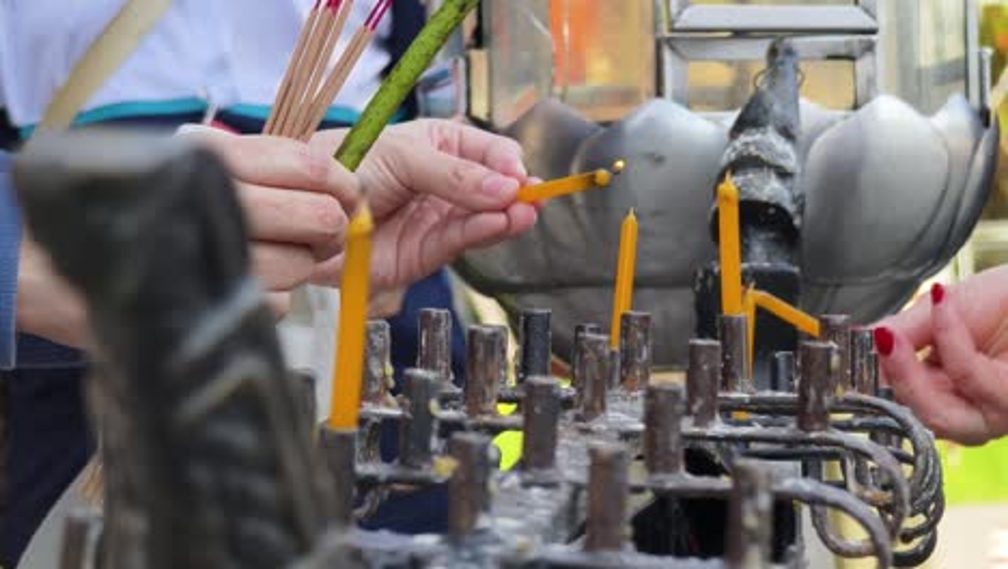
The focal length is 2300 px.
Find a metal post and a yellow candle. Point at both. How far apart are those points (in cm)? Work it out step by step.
Metal post: pixel (606, 498), depth ≈ 110.4 cm
Yellow candle: pixel (352, 322), depth ≈ 109.1 cm
Difference across the image ≈ 14.8 cm
Depth difference = 110.4 - 109.1 = 1.3 cm
Total distance = √(difference across the image² + depth difference²) = √(14.8² + 1.3²) = 14.9 cm
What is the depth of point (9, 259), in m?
1.647
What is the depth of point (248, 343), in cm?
89.7
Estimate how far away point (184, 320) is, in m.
0.874
